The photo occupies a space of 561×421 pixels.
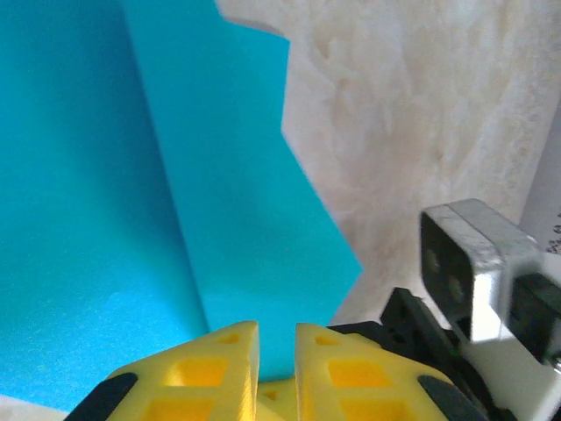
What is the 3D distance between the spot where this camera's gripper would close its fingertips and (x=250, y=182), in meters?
0.06

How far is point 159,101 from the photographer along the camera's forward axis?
0.330ft

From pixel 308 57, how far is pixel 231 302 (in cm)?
10.2

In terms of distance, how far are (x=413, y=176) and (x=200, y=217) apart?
0.17 metres

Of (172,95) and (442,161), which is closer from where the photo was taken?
(172,95)

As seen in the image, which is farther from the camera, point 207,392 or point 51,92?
point 51,92

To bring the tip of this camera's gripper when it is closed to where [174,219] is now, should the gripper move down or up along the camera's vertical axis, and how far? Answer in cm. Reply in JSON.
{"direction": "up", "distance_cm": 3.2}

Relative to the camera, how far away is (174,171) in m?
0.11

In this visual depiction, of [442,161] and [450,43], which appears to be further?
[442,161]

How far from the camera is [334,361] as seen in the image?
7.0cm

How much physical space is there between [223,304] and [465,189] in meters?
0.27

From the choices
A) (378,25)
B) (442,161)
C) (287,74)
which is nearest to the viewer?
(287,74)

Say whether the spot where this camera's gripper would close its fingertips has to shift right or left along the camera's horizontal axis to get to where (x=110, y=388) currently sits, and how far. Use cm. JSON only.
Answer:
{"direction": "left", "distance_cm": 2.9}

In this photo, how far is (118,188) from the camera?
99 millimetres

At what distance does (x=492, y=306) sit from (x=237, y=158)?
0.10m

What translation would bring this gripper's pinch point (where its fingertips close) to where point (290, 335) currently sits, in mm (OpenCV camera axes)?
(6, 19, 56)

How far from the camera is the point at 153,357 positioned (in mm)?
70

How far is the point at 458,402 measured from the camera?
5.6 cm

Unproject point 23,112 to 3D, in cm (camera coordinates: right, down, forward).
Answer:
(-5.9, -2.4, 8.0)

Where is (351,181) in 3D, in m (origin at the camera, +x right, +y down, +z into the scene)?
(0.041, -0.017, 0.181)

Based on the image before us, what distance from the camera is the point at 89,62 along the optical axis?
0.283 feet

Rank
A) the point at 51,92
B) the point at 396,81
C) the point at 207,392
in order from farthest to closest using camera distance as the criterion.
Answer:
the point at 396,81
the point at 51,92
the point at 207,392

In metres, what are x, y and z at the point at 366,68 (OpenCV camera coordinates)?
(0.045, -0.070, 0.166)

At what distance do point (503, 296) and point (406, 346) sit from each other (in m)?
0.06

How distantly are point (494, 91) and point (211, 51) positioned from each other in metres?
0.30

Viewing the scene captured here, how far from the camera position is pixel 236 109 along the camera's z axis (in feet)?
0.39

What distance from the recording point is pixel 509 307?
108mm
